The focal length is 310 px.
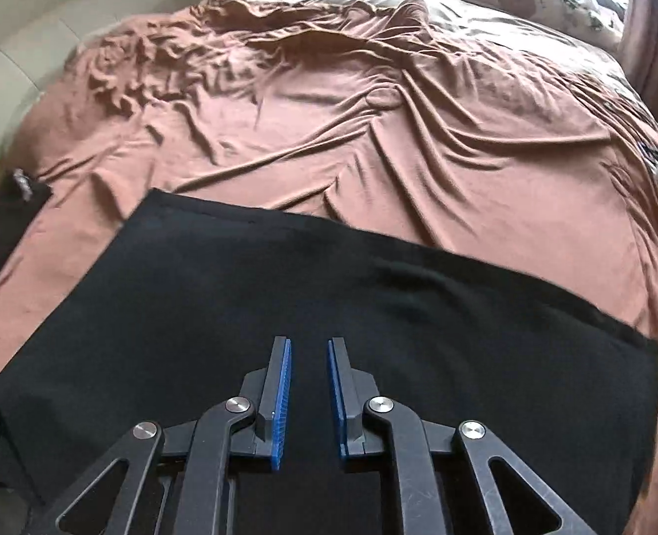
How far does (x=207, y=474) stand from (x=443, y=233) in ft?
0.83

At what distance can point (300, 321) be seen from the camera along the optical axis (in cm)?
21.1

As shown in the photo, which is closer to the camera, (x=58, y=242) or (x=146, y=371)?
(x=146, y=371)

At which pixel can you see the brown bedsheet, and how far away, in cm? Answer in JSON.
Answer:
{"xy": [361, 123], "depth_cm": 36.9}

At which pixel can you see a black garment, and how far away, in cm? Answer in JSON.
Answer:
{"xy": [261, 291], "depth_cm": 22.5}

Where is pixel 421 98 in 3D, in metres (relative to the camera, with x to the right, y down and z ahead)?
(0.127, -0.224, 0.367)

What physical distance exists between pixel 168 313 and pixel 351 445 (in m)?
0.19

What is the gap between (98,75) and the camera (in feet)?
1.53

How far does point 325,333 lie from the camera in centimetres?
20.5

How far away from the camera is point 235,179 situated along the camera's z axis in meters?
0.33

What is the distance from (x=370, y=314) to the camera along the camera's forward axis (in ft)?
0.70

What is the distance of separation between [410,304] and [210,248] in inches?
6.48

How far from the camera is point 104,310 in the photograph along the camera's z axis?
220 millimetres

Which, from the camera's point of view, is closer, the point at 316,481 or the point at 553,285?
the point at 316,481

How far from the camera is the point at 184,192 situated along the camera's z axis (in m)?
0.33

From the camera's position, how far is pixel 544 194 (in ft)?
0.90

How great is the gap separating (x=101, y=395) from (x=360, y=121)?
1.310ft

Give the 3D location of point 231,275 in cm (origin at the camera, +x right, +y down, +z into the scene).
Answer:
(-7.4, 0.6, 23.3)

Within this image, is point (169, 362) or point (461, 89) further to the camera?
point (461, 89)
